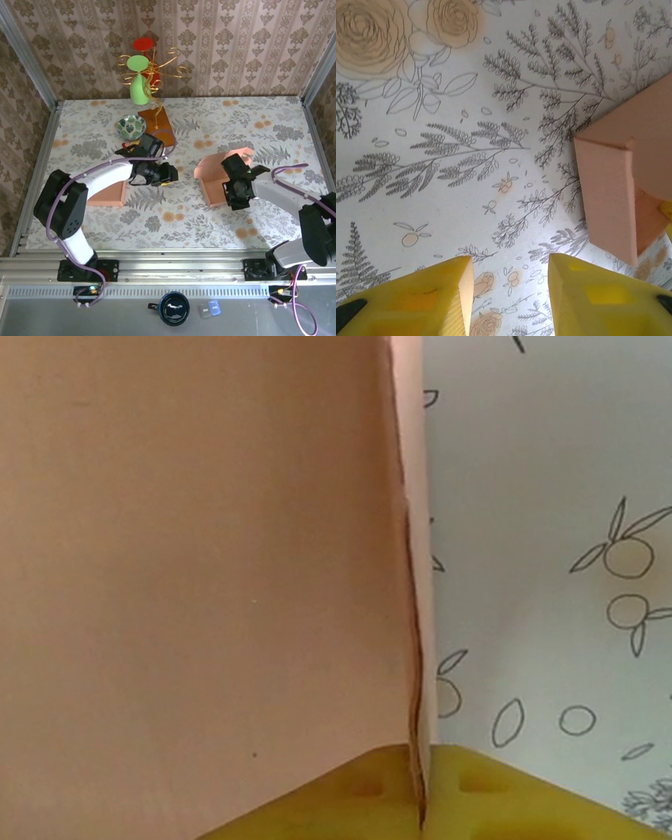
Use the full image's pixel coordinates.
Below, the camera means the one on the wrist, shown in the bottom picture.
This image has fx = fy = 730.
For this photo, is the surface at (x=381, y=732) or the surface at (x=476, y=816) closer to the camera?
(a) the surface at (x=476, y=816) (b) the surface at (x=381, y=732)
a
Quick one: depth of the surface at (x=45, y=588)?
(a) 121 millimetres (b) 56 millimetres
a
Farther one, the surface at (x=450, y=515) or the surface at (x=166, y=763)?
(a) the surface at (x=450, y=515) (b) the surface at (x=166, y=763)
b
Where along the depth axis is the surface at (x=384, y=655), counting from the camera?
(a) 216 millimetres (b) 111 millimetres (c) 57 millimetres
b
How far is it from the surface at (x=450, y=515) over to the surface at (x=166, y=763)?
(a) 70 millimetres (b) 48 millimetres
a
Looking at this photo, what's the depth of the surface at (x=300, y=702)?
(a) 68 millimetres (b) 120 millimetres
b
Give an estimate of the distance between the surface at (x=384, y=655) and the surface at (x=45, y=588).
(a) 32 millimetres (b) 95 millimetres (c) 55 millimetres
c
